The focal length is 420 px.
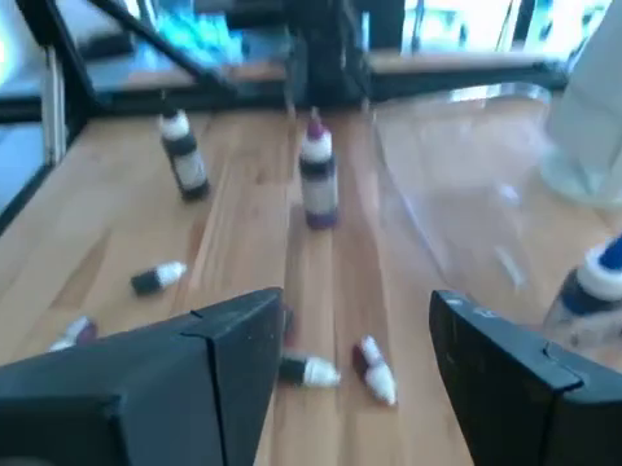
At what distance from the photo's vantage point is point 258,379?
0.264 feet

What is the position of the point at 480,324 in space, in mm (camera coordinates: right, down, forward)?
(33, 18, 82)

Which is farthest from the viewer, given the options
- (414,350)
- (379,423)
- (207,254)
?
(207,254)

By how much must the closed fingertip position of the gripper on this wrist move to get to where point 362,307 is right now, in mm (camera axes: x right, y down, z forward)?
(31, 45, 251)

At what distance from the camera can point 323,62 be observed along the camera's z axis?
0.589m

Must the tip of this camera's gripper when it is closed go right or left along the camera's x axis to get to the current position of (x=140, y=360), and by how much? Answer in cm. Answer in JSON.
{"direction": "left", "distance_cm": 3.6}

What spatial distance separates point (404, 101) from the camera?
1.992 ft

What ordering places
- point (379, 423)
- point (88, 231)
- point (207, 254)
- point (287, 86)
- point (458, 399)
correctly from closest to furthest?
point (458, 399) → point (379, 423) → point (207, 254) → point (88, 231) → point (287, 86)

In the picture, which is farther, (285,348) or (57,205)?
(57,205)

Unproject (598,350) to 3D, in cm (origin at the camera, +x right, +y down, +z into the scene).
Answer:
(22.0, 9.0, 31.2)

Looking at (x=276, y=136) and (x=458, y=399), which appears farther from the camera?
(x=276, y=136)

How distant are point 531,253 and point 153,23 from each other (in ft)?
1.819

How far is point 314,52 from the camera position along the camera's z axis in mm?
584

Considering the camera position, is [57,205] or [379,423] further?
[57,205]

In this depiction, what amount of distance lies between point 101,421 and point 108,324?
0.378 meters

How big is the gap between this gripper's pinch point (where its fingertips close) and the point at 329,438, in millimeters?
213

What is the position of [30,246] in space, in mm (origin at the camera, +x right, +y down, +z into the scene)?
(-299, 15, 453)

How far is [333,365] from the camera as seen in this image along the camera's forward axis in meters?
0.323

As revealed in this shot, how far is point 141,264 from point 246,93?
322mm

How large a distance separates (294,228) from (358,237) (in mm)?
67

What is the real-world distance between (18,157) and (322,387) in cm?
54.1

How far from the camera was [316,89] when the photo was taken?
60.8cm

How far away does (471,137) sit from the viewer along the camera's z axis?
531mm

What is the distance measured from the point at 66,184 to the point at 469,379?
0.568 metres

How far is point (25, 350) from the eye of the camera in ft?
1.178

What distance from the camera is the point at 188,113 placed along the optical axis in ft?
2.074

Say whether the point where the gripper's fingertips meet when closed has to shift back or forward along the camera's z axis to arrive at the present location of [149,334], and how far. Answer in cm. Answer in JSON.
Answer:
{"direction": "back", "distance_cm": 4.1}
